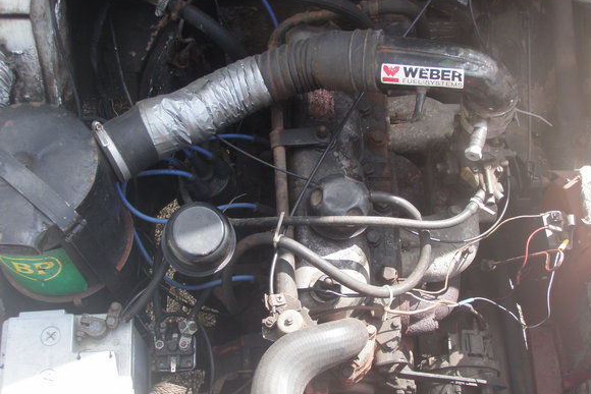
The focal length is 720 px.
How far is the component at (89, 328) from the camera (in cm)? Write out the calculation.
Edges: (75, 330), (109, 330)
Actual size ≈ 4.4 cm
Apparent size = 109 - 75 = 34 px
Depth = focal length × actual size / apparent size = 720 × 4.4 / 34 = 93.2 cm
